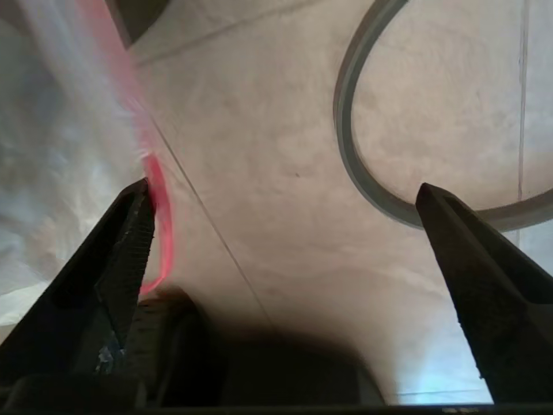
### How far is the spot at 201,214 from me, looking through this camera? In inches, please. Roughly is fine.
It's about 16 in away.

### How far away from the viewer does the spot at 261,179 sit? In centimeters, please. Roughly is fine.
I'd estimate 37 cm.

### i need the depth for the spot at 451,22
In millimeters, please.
265 mm or so.

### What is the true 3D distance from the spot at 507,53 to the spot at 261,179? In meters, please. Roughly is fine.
Close to 0.23 m.

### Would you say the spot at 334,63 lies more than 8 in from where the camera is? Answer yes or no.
Yes

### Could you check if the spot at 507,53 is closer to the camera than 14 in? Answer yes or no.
Yes

